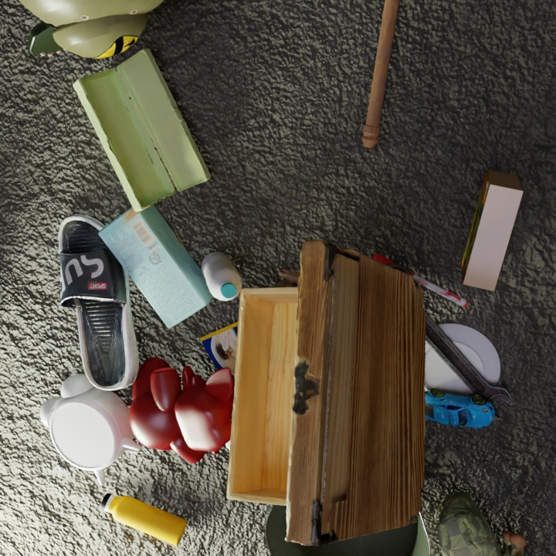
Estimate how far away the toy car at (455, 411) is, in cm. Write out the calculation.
Edge pixels: (425, 404), (495, 415)
True span parallel to the image plane ≈ 9.9 cm
Span in the image = sqrt((495 - 425)^2 + (415 - 404)^2) = 71 px
Focal length ≈ 710 px
Distance = focal length * true span / span in the image = 710 * 9.9 / 71 = 99.0 cm
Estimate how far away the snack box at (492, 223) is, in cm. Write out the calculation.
Edge pixels: (507, 173), (476, 287)
True span parallel to the image plane ≈ 14.6 cm
Span in the image = sqrt((507 - 476)^2 + (287 - 173)^2) = 118 px
Distance = focal length * true span / span in the image = 710 * 14.6 / 118 = 87.8 cm
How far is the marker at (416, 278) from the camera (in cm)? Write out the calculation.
Edge pixels: (372, 255), (468, 305)
True span parallel to the image plane ≈ 14.6 cm
Span in the image = sqrt((468 - 372)^2 + (305 - 255)^2) = 108 px
Distance = focal length * true span / span in the image = 710 * 14.6 / 108 = 96.0 cm
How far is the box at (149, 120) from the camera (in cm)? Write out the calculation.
Edge pixels: (108, 69), (170, 195)
True span parallel to the image plane ≈ 18.5 cm
Span in the image = sqrt((170 - 108)^2 + (195 - 69)^2) = 140 px
Distance = focal length * true span / span in the image = 710 * 18.5 / 140 = 93.8 cm
